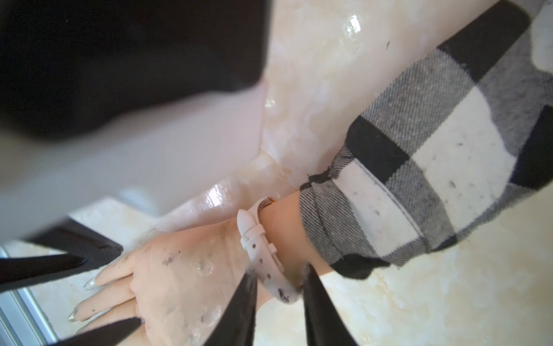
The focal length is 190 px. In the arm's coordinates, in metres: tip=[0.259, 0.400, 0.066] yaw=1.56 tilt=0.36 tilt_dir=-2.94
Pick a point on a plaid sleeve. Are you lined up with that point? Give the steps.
Plaid sleeve: pixel (446, 152)
Where the gripper would land: (276, 281)
Gap right in the picture ≈ 0.073 m
Gap up in the picture ≈ 0.060 m
Picture right, in the arm's axes = (cos(yaw), sin(yaw)) = (cos(1.56), sin(1.56)) = (0.011, 1.000)
Picture up, in the arm's axes = (-sin(yaw), cos(yaw)) = (-1.000, 0.011)
Move = gap right × picture right + gap up × picture up = 0.073 × (0.011, 1.000) + 0.060 × (-1.000, 0.011) = (-0.059, 0.074) m
Goal = tip + move = (0.259, 0.400) + (-0.059, 0.074) = (0.200, 0.474) m
Distance to move = √((-0.059)² + 0.074²) = 0.095 m
Lined up (within 0.02 m)? 0.095 ≥ 0.02, so no
